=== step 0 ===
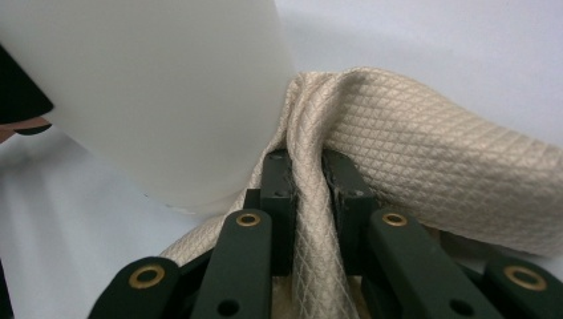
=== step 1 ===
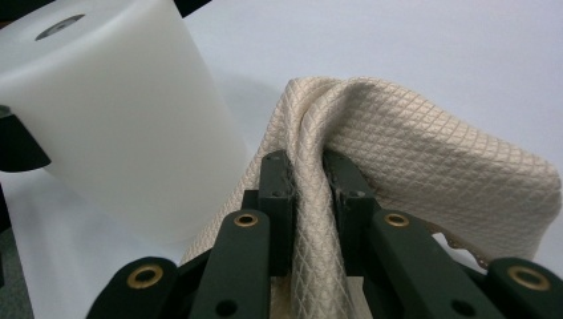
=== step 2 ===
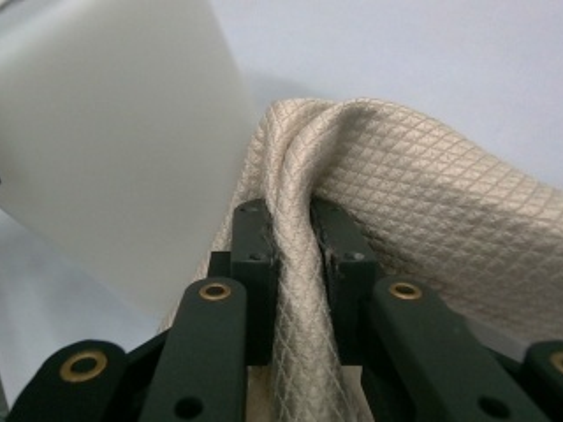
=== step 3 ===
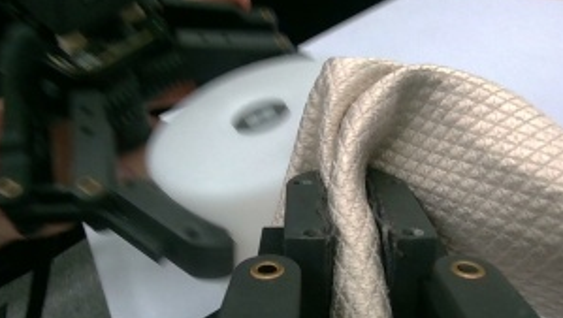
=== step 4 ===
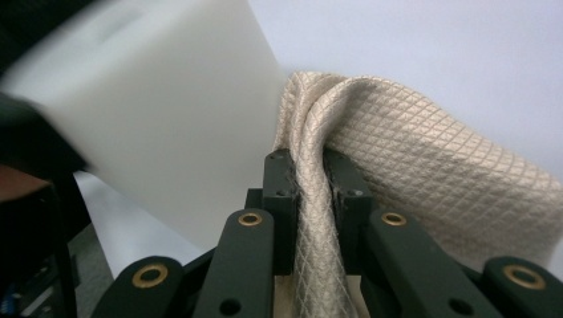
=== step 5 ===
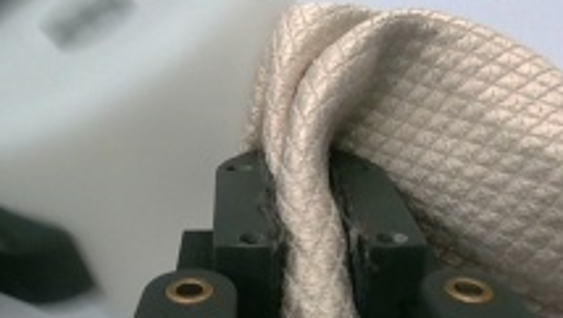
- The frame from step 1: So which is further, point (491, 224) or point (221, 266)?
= point (491, 224)
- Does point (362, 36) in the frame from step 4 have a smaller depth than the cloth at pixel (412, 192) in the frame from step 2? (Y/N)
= N
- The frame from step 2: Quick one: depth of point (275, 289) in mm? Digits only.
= 78
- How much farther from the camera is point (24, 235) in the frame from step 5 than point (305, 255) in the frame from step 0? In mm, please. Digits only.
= 35
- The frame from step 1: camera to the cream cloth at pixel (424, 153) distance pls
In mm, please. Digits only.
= 89
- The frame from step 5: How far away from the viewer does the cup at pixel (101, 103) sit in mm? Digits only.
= 103
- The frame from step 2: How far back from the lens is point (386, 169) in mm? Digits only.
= 93
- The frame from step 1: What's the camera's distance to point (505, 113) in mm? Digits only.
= 174
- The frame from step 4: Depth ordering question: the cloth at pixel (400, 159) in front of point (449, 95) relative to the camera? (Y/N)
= Y
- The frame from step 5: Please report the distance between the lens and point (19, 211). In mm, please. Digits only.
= 110
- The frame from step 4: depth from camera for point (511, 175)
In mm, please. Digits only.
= 78
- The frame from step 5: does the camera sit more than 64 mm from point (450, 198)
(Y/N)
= Y
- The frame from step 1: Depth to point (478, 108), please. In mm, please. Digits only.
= 182
